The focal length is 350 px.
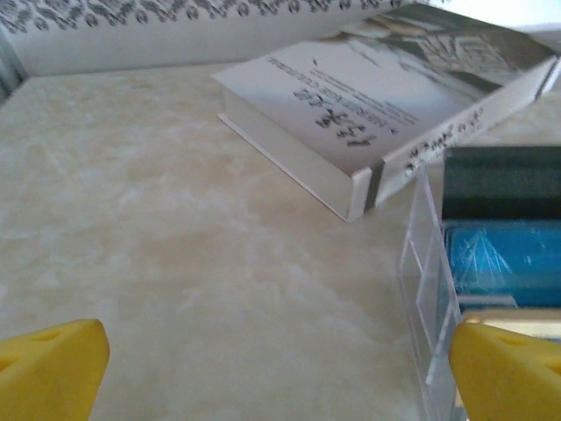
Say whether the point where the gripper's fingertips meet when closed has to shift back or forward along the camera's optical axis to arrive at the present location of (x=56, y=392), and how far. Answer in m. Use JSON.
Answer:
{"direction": "back", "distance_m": 0.019}

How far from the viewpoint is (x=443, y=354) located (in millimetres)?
142

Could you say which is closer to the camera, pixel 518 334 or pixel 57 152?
pixel 518 334

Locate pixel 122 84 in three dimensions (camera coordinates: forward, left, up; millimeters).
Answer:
(379, 169, 142)

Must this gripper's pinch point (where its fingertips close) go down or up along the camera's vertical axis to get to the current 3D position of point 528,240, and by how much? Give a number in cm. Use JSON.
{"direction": "up", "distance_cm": 2.3}

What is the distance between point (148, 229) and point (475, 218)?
19.4cm

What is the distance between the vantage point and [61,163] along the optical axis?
0.946ft

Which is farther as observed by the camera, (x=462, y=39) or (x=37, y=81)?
(x=37, y=81)

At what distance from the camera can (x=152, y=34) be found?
41.4 centimetres

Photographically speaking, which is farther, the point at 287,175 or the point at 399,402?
the point at 287,175

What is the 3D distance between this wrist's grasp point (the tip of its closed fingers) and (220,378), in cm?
9.0

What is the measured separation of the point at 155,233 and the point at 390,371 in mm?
163

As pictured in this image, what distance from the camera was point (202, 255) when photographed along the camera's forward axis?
0.710ft

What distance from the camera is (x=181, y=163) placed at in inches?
11.01

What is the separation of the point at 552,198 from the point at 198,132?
25.6cm

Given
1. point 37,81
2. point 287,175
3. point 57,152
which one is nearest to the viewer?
point 287,175

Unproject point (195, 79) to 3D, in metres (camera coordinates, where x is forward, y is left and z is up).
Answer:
(0.378, 0.087, 0.147)

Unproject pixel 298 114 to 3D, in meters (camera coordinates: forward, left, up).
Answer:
(0.245, -0.017, 0.070)

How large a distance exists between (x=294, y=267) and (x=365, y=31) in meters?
0.26

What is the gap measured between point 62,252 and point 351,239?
0.19 meters

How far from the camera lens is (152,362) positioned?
17.3cm

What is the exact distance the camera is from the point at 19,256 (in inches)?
8.79

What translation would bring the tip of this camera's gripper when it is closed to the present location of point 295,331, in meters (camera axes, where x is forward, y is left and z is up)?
(0.086, -0.010, -0.028)

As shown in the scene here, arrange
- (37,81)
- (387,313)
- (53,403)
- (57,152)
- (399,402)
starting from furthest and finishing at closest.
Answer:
(37,81), (57,152), (387,313), (399,402), (53,403)

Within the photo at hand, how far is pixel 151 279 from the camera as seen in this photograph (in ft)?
0.68

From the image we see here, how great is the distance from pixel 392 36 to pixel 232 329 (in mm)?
305

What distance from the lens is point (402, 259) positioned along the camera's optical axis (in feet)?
0.63
